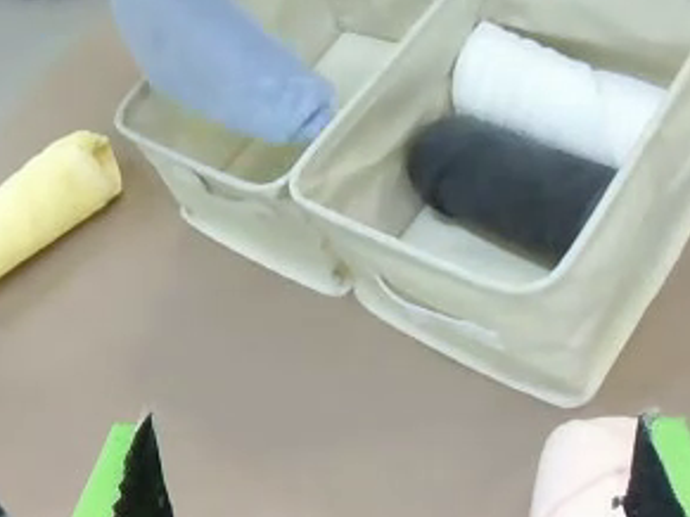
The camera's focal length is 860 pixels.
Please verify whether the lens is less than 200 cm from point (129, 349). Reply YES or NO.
YES
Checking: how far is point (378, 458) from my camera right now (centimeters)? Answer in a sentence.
The range from the camera to point (378, 458) is 61.2 cm.
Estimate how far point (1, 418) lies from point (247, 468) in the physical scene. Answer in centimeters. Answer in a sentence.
A straight line from point (247, 468) to point (1, 418) would be 28.0 cm long.
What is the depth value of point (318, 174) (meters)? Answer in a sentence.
Relative to the camera, point (318, 174) sits at a depth of 0.615 m.
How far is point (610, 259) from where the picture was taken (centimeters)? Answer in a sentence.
Looking through the camera, point (610, 259) is about 51.5 cm away.
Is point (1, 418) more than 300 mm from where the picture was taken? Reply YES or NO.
YES
